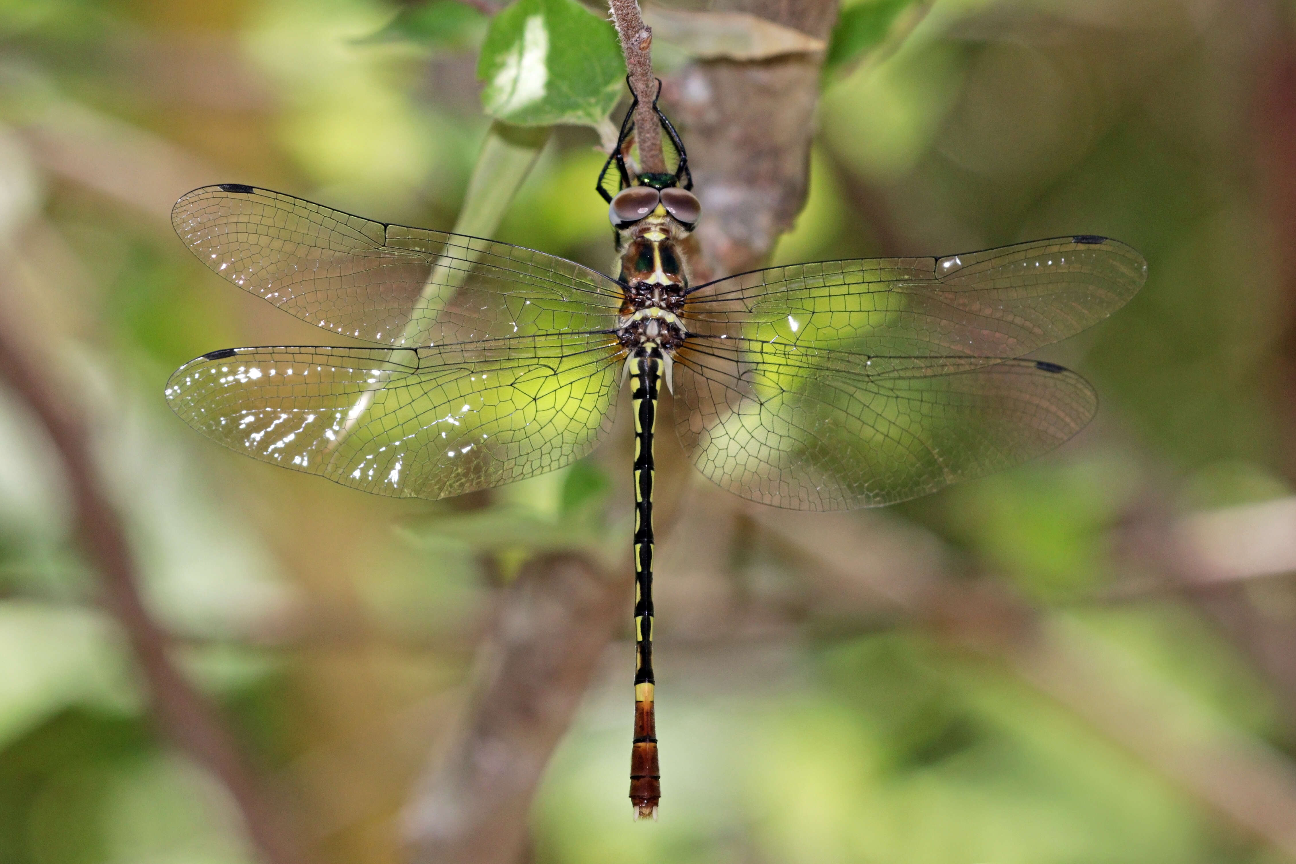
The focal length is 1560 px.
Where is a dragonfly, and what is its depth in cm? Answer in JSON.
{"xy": [648, 334], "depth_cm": 11.8}
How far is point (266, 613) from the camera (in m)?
0.143
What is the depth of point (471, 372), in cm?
11.3
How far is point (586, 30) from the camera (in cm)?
8.7
